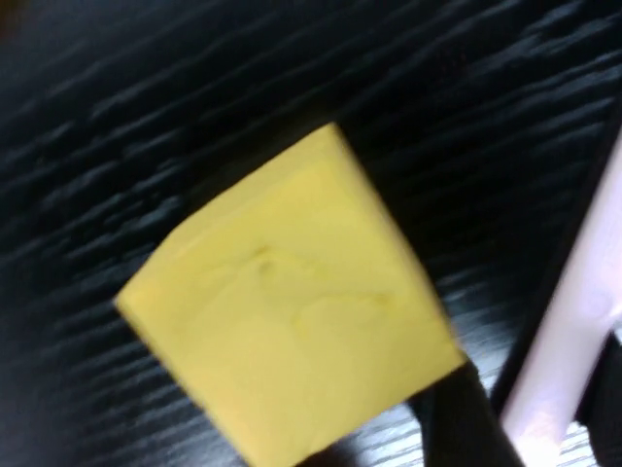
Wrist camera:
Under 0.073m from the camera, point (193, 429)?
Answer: no
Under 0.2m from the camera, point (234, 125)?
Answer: yes
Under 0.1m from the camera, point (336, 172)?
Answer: yes
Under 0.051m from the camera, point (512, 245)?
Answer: no
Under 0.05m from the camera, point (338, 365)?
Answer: no
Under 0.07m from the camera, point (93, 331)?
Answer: no
